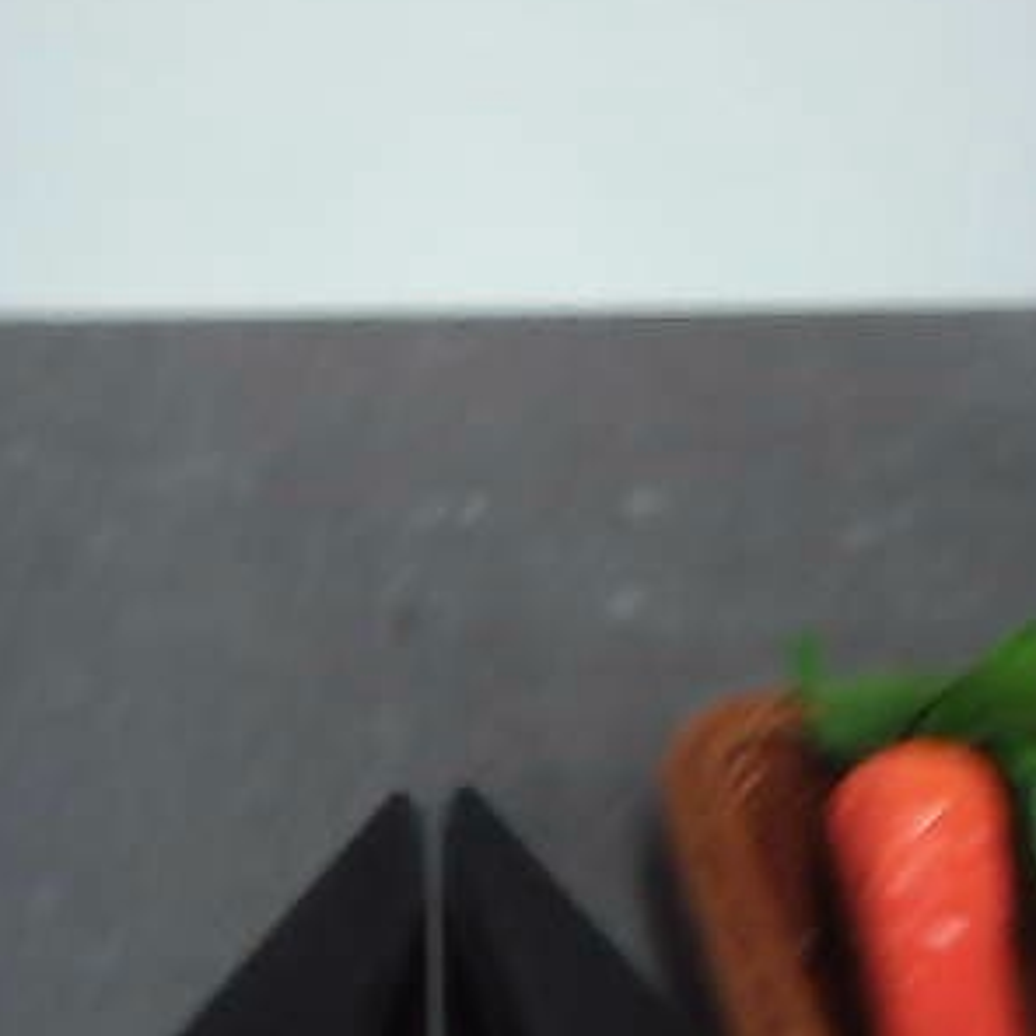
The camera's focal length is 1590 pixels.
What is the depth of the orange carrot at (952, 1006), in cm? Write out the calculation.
Actual span ≈ 3.0 cm
Endpoints: (870, 1014), (1016, 1000)
Span in pixels = √((1016 − 870)² + (1014 − 1000)²) = 147 px
Depth = focal length × actual span / span in pixels = 1590 × 3.0 / 147 = 32.4 cm
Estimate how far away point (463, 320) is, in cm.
80.3
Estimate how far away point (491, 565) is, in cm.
58.4
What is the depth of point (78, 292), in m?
0.789
